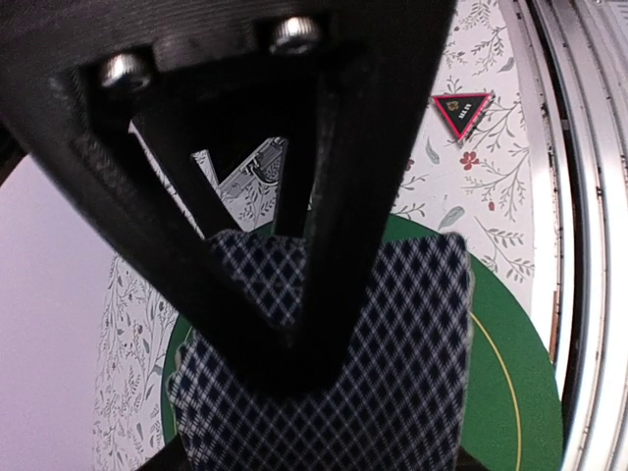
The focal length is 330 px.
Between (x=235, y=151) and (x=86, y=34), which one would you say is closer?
(x=86, y=34)

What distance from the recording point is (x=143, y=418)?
0.432 meters

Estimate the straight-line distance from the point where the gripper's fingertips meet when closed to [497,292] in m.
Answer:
0.204

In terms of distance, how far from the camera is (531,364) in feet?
0.666

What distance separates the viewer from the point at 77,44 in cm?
2.7

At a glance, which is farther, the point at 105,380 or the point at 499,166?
the point at 105,380

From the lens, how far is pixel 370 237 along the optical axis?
51 millimetres

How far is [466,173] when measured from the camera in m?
0.277

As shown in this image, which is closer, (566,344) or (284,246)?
(284,246)

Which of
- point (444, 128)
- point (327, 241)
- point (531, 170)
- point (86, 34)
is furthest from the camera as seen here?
point (444, 128)

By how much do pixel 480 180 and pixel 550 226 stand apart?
7.5 centimetres

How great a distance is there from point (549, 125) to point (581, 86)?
5.7cm

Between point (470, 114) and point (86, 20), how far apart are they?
0.319m

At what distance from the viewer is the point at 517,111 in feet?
0.854

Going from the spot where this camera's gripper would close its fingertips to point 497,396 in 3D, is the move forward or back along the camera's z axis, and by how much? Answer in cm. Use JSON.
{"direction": "forward", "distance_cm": 11.6}

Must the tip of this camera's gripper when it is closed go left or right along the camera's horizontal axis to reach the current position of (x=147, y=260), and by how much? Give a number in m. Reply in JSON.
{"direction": "left", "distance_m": 0.023}

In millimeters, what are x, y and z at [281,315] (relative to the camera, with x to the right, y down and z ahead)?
(-6, 16, 63)

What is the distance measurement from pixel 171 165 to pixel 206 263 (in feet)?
0.227

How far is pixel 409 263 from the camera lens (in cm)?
6.2

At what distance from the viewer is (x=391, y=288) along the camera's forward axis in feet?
0.200

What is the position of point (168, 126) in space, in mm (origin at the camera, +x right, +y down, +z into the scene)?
(-47, -34, 98)

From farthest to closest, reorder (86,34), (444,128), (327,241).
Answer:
1. (444,128)
2. (327,241)
3. (86,34)

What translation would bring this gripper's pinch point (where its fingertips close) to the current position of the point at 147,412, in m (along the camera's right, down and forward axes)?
(-0.257, 0.233, 0.336)

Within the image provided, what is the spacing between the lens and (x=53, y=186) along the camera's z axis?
1.660 ft

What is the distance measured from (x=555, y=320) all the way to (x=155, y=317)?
0.513 meters

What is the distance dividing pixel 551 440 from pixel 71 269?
75.1cm

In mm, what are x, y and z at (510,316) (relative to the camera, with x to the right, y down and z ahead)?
(155, 66, 223)
